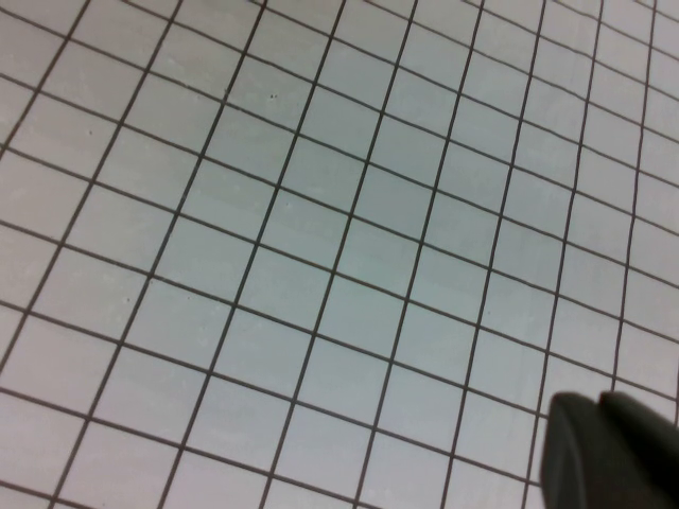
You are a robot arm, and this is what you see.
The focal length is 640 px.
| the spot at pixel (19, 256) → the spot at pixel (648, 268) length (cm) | 39.7 |
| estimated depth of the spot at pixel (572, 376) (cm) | 40.8 |
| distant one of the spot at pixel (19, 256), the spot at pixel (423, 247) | spot at pixel (423, 247) |
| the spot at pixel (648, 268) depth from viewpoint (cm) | 45.1 |
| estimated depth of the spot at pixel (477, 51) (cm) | 46.6 |
